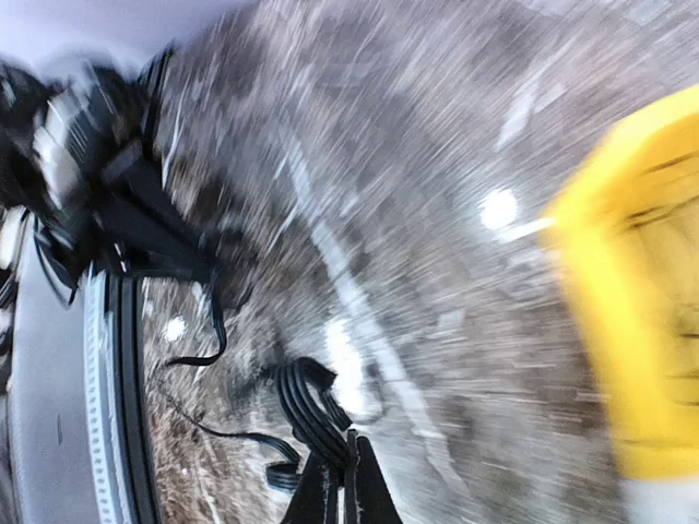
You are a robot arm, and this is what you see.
the spot at (487,171) observed depth = 0.193 m.
estimated 3D distance, the spot at (541,288) to the spot at (486,82) = 0.134 m.
the spot at (212,23)–the spot at (485,447) distance = 0.603 m.
